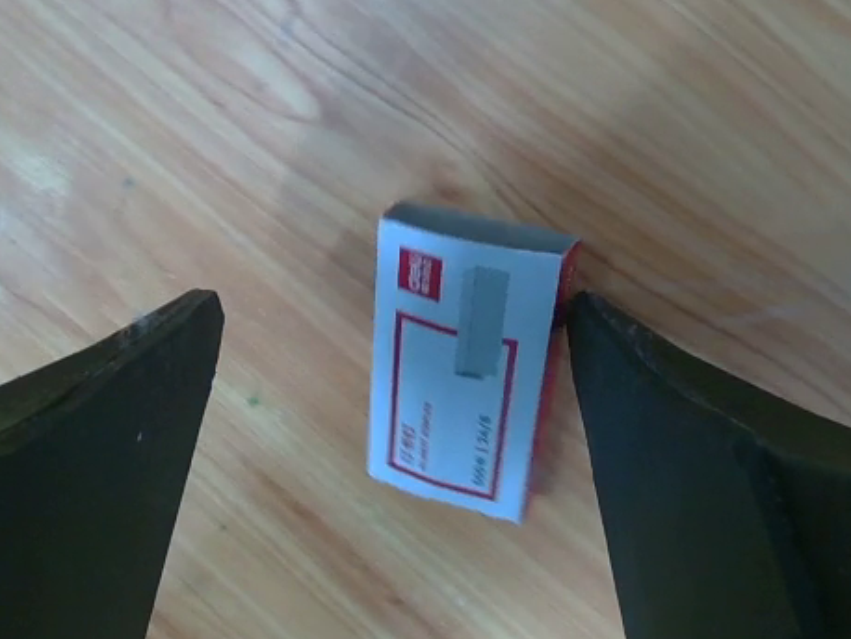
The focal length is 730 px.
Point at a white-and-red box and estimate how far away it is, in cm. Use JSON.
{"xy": [472, 288], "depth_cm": 14.5}
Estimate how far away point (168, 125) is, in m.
0.174
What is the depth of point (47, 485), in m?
0.082
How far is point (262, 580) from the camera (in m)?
0.223
